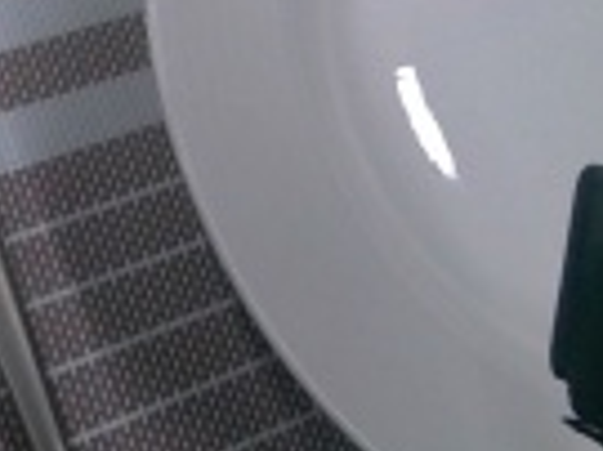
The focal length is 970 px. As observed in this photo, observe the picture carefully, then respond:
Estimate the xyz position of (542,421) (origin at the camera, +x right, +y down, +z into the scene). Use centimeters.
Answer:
(4.1, 3.5, 18.8)

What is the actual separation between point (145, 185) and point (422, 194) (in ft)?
0.187

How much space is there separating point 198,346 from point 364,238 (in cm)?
3.8

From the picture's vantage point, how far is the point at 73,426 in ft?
0.578

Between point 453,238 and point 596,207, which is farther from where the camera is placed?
point 453,238

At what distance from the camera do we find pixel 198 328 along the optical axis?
18.9 cm

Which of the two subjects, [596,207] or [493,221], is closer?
[596,207]

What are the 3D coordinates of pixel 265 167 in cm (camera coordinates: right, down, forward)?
(-0.7, -1.0, 16.9)

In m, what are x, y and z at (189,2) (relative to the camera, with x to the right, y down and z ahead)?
(-0.019, -0.038, 0.165)

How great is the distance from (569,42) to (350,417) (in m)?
0.109

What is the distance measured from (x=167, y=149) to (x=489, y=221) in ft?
0.226

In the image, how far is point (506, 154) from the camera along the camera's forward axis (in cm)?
21.8

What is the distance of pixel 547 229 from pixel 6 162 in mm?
114

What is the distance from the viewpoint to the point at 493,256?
21.1 cm

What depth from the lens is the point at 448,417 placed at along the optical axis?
0.575 feet

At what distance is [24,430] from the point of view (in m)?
0.170

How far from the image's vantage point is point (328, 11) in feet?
0.651

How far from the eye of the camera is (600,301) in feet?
0.329

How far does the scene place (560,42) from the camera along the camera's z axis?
22.7cm

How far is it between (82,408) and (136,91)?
6.2cm
